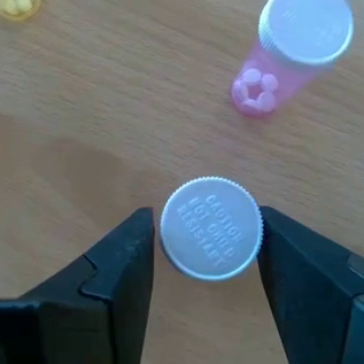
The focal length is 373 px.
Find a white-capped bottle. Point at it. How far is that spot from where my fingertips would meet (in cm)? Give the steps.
Where the fingertips would meet: pixel (211, 221), depth: about 10.9 cm
White-capped bottle: pixel (210, 227), depth: about 9.1 cm
Forward = object depth - fingertip depth = 9.1 - 10.9 = -1.8 cm
Right of the fingertips: about -0.2 cm
Down from the fingertips: about -0.1 cm
Distance = sqrt(forward^2 + right^2 + down^2) = sqrt((-1.8)^2 + (-0.2)^2 + (-0.1)^2) = 1.8 cm
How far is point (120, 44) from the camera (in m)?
0.169
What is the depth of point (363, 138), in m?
0.167
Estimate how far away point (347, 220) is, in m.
0.160
